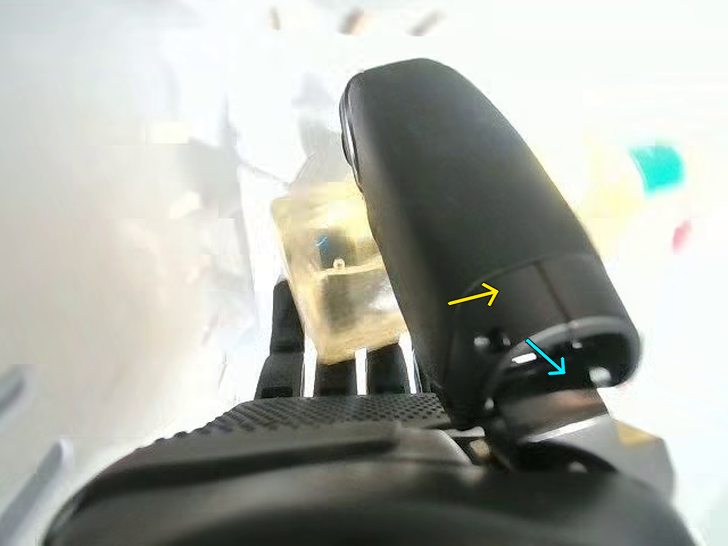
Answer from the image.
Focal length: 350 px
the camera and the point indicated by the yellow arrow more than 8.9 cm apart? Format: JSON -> {"answer": false}
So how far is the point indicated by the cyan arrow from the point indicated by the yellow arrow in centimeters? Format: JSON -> {"answer_cm": 1.8}
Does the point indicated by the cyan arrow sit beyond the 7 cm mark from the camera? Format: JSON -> {"answer": false}
